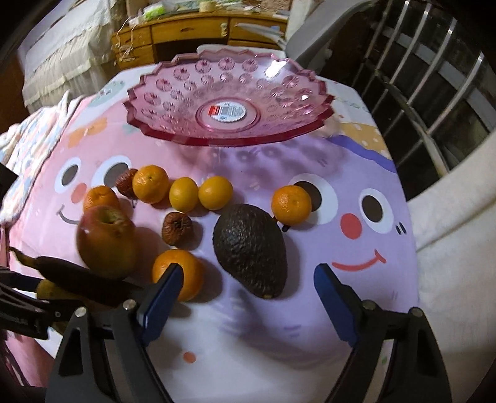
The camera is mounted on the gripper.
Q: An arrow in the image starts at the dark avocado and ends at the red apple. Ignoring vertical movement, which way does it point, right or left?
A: Left.
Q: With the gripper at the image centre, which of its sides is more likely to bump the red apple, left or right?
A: Left.
